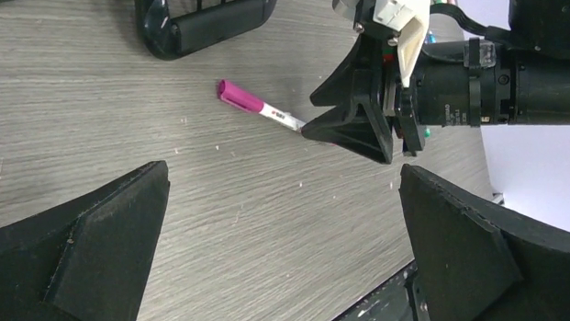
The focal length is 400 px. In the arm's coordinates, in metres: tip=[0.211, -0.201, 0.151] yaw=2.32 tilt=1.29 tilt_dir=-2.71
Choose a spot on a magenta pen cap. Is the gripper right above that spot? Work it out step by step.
Magenta pen cap: pixel (231, 94)
Where the gripper would land: (120, 199)
Offset right in the picture ≈ 0.071 m
Offset up in the picture ≈ 0.083 m
Picture right, in the arm's axes = (cos(yaw), sin(yaw)) = (cos(2.32), sin(2.32)) = (-0.681, 0.732)
Picture up, in the arm's axes = (-sin(yaw), cos(yaw)) = (-0.732, -0.681)
Move = offset right × picture right + offset up × picture up = 0.071 × (-0.681, 0.732) + 0.083 × (-0.732, -0.681) = (-0.109, -0.005) m
New position = tip + move = (0.211, -0.201) + (-0.109, -0.005) = (0.102, -0.206) m
Length of the move = √((-0.109)² + (-0.005)²) = 0.109 m
Lined up (within 0.02 m)? 0.109 ≥ 0.02, so no
